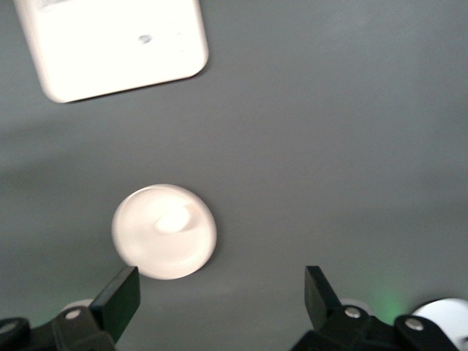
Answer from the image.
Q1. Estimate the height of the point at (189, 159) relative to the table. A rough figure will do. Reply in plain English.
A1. Its height is 0.00 m.

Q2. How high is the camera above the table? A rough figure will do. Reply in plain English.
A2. The camera is at 0.53 m.

